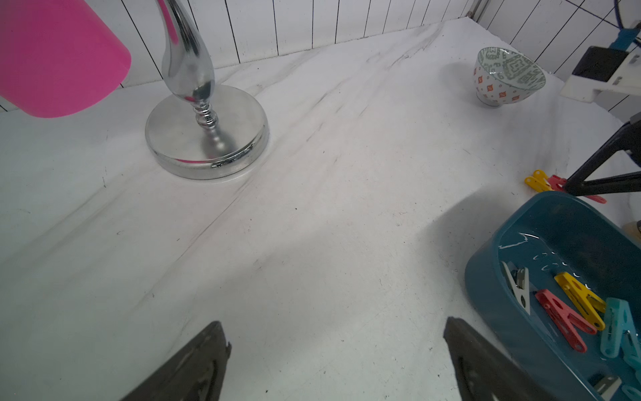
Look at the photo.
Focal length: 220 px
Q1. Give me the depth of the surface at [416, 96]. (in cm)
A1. I'd say 40.1 cm.

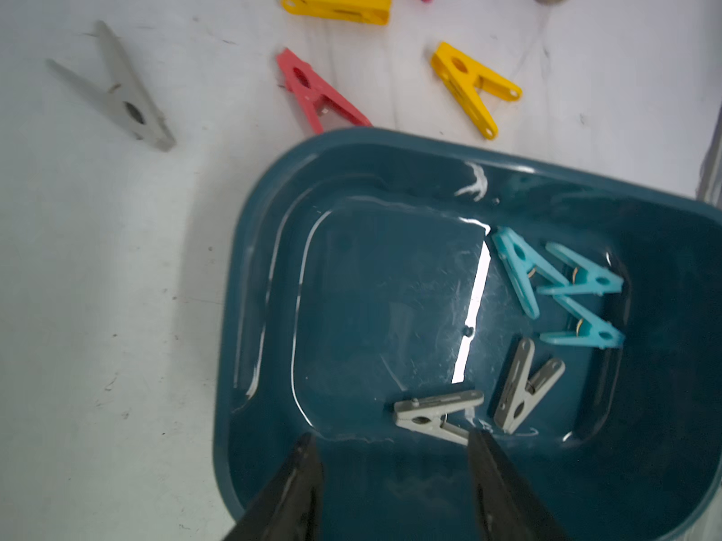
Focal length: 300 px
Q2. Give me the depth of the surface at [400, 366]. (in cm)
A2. I'd say 18.1 cm.

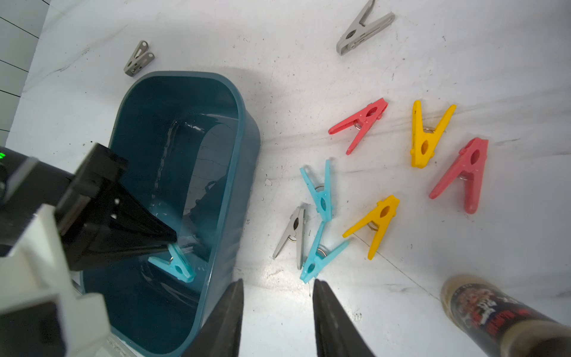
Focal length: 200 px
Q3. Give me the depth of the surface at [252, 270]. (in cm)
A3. I'd say 22.0 cm.

